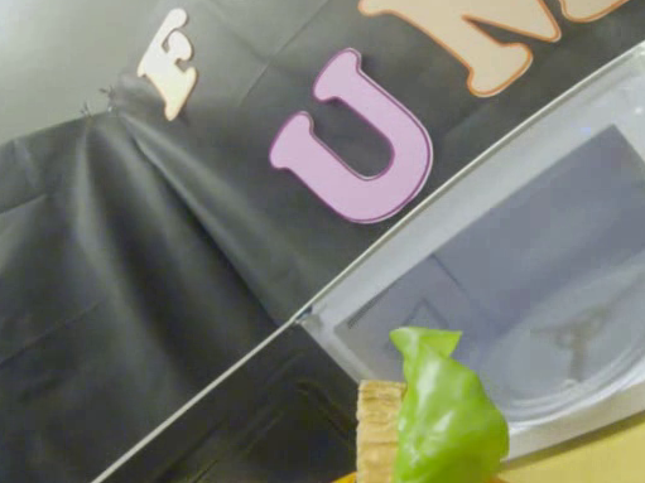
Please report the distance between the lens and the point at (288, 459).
around 24.0 cm

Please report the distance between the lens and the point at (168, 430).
around 21.6 cm

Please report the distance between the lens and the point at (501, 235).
around 47.2 cm

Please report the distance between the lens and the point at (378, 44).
around 58.4 cm

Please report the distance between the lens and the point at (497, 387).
around 35.6 cm

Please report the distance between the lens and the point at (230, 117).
around 82.7 cm

